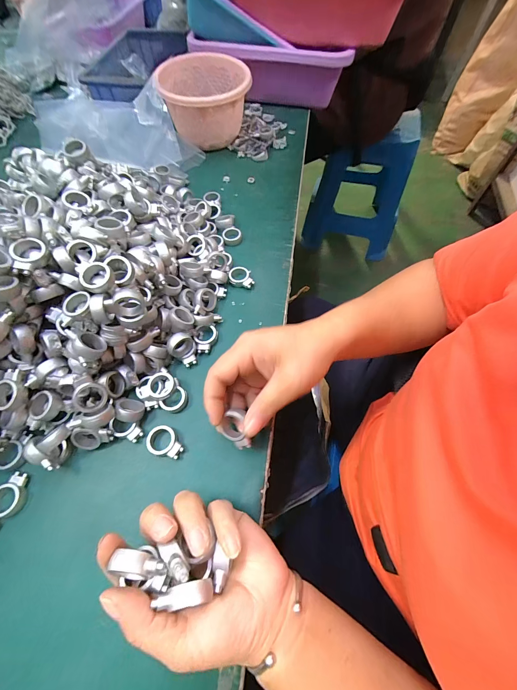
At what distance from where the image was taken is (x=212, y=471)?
0.250 meters

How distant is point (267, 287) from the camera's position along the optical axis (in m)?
0.353

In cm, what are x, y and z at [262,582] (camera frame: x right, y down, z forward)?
(0.2, 15.6, 18.4)

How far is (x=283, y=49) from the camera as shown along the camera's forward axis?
0.469 meters

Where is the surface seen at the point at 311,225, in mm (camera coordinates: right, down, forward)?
(252, -564, 1321)

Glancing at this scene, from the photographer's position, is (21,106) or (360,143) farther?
(360,143)

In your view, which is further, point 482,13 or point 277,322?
point 482,13

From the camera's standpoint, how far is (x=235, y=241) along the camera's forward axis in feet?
1.261

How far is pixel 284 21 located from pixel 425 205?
113.7 cm

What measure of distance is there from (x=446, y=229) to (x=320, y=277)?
2.059 feet

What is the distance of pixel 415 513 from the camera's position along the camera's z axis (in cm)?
19.8

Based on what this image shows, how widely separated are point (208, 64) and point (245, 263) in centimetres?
38.0

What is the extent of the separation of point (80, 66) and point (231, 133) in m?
0.481

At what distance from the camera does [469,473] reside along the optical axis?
170 millimetres

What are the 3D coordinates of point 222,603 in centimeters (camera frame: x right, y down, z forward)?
(-2.2, 15.6, 16.8)

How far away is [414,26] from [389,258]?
0.735 m

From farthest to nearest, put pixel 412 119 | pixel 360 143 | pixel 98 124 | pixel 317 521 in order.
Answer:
pixel 360 143 → pixel 412 119 → pixel 98 124 → pixel 317 521

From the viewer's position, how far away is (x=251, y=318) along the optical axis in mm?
330

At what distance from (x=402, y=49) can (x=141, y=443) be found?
973 mm

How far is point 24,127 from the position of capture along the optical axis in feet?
1.897

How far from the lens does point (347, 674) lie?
0.173 meters

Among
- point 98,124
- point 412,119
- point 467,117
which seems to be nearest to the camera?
point 98,124
